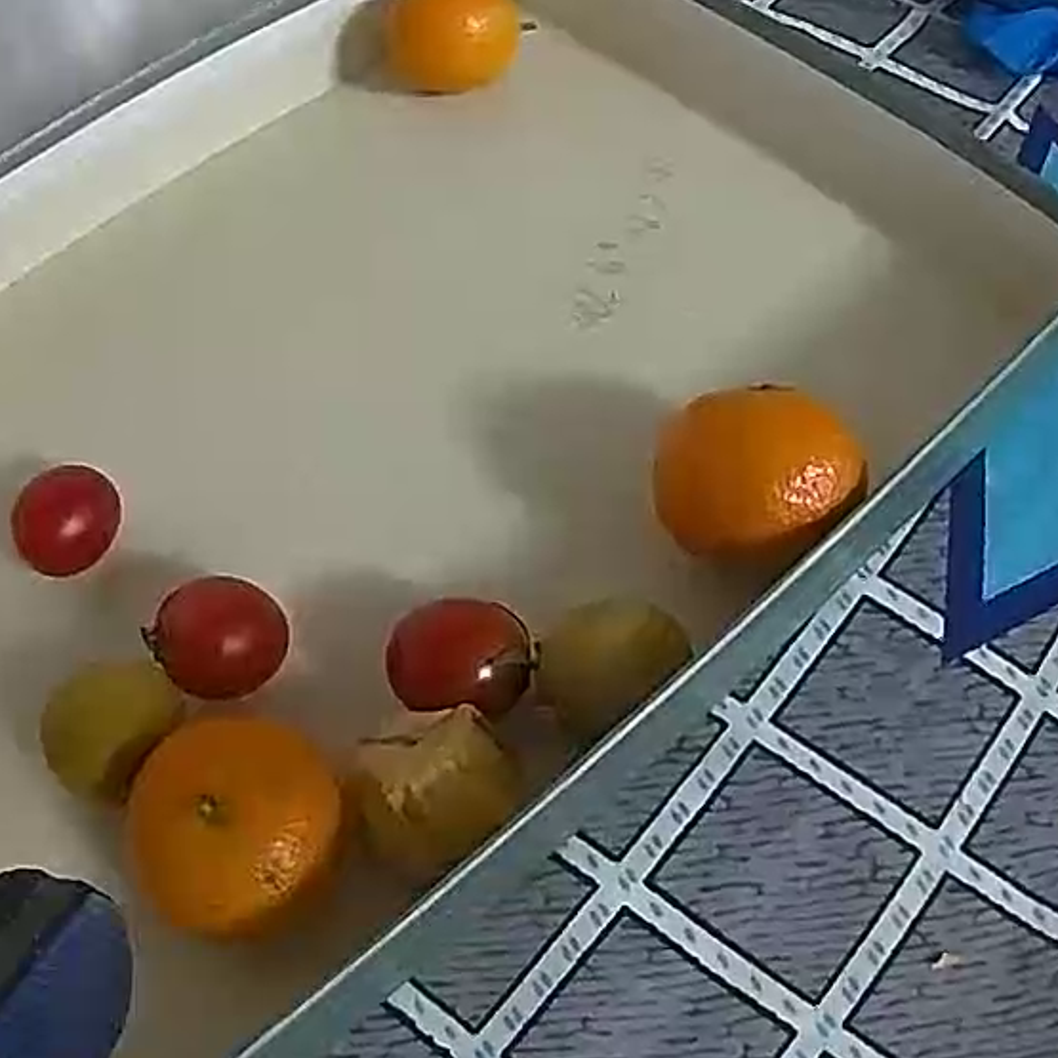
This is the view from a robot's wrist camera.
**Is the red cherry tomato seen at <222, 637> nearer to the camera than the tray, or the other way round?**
The red cherry tomato

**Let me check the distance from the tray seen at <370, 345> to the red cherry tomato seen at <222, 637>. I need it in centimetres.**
8.6 centimeters

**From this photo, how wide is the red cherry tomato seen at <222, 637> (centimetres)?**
2.4 centimeters

